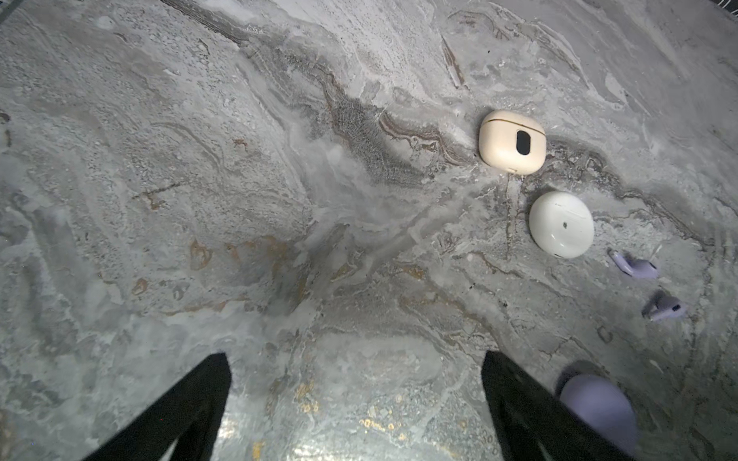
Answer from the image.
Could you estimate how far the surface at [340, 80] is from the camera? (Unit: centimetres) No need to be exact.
20 cm
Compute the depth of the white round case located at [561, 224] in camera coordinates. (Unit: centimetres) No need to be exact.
20 cm
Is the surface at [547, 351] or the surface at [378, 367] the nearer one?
The surface at [378, 367]
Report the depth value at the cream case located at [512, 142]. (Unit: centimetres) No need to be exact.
20 cm
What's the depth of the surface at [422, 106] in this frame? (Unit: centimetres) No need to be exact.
22 cm
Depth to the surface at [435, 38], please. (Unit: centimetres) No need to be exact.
24 cm
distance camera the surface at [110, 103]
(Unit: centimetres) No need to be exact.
16 cm
